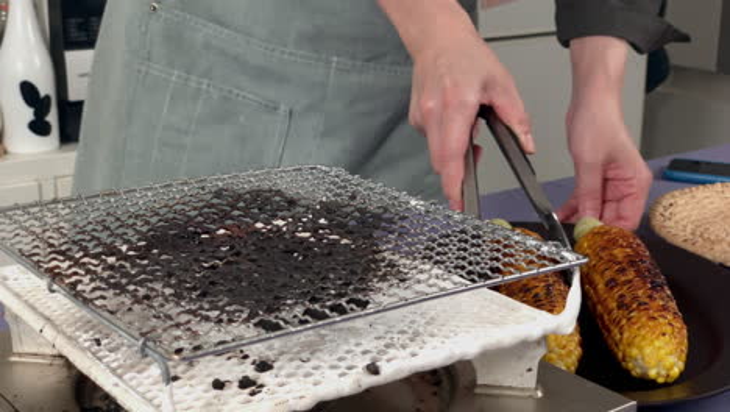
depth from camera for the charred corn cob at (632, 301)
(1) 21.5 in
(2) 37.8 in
(2)
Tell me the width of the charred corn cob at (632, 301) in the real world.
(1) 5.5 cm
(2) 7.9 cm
(1)
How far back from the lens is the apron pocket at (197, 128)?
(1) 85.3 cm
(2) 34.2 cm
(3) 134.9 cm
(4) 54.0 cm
(3)
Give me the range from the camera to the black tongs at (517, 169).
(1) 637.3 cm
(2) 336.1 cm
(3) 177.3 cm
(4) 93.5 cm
(4)
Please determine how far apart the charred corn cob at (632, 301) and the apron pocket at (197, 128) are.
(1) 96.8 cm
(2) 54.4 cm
(2)
